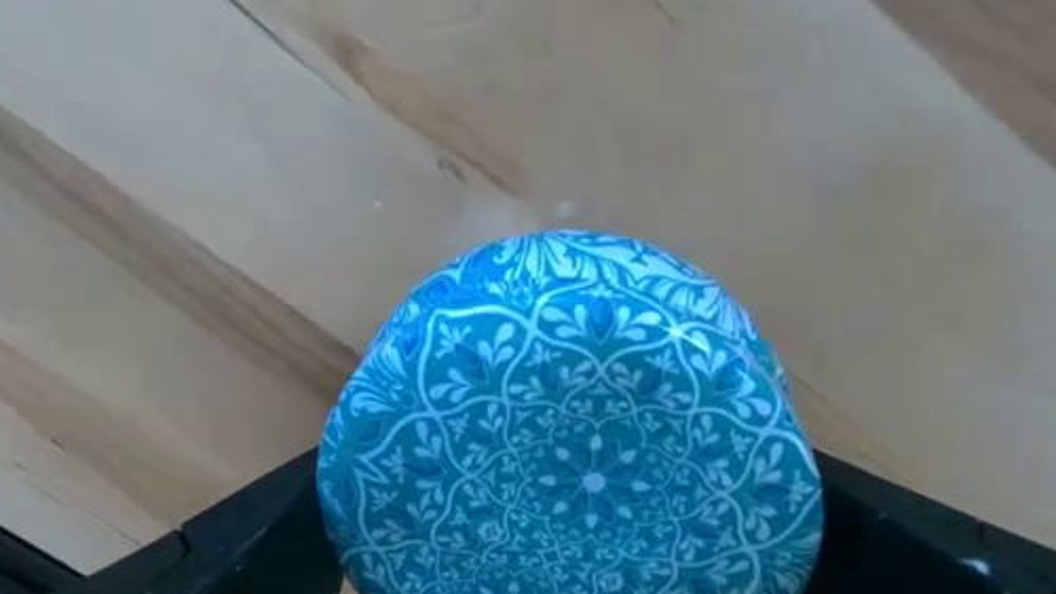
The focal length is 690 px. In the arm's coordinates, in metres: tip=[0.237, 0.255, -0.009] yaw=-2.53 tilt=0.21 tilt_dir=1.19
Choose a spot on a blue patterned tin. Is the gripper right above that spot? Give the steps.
Blue patterned tin: at (569, 463)
Spot straight below the gripper: (568, 461)
Gap right in the picture ≈ 0.002 m
Gap up in the picture ≈ 0.020 m
Picture right, in the arm's axes = (cos(yaw), sin(yaw)) = (cos(-2.53), sin(-2.53)) = (-0.819, -0.574)
Picture up, in the arm's axes = (-sin(yaw), cos(yaw)) = (0.574, -0.819)
Move = gap right × picture right + gap up × picture up = 0.002 × (-0.819, -0.574) + 0.020 × (0.574, -0.819) = (0.010, -0.018) m
Goal = tip + move = (0.237, 0.255) + (0.010, -0.018) = (0.247, 0.237) m
Length of the move = √(0.010² + (-0.018)²) = 0.021 m
Lined up (within 0.02 m)? 0.021 ≥ 0.02, so no
